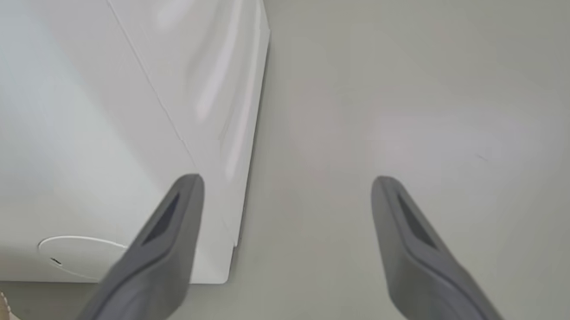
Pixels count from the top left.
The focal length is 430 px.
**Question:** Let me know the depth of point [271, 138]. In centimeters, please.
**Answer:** 58.8 cm.

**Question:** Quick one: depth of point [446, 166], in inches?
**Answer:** 20.3 in.

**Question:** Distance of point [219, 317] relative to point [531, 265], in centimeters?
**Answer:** 32.0 cm.

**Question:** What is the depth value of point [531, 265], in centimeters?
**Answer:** 42.9 cm.

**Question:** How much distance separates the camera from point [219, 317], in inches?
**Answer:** 17.5 in.

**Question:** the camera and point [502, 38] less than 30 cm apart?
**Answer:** No.

